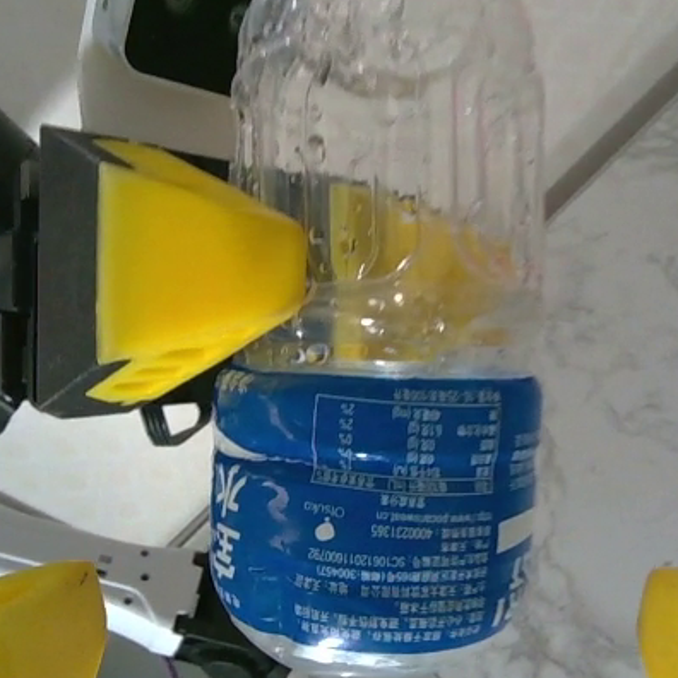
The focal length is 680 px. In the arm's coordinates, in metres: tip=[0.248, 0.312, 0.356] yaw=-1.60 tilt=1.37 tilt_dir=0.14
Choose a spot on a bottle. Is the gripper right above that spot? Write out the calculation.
Bottle: pixel (377, 490)
Spot straight below the gripper: below the image
Error right in the image ≈ 0.000 m
Error up in the image ≈ 0.019 m
Image right, in the arm's axes = (cos(yaw), sin(yaw)) = (cos(-1.60), sin(-1.60)) = (-0.029, -1.000)
Image up, in the arm's axes = (-sin(yaw), cos(yaw)) = (1.000, -0.029)
Move = error right * image right + error up * image up = 0.000 * (-0.029, -1.000) + 0.019 * (1.000, -0.029) = (0.019, -0.001) m
Target = tip + move = (0.248, 0.312) + (0.019, -0.001) = (0.267, 0.311) m
Length of the move = sqrt(0.019^2 + (-0.001)^2) = 0.019 m
Lined up (within 0.02 m)? 0.019 < 0.02, so yes
